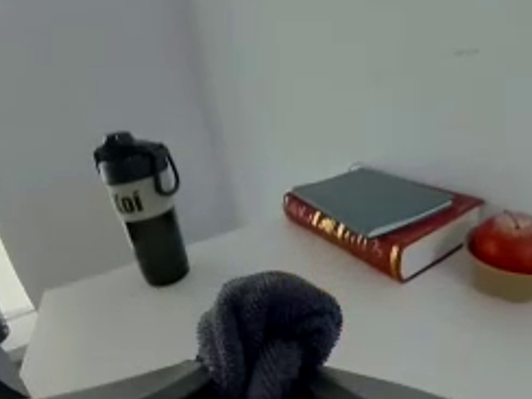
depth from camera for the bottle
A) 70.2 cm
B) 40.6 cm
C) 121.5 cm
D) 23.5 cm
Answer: B
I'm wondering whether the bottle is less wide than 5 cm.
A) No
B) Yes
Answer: A
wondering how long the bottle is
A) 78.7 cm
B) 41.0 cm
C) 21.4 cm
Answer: C
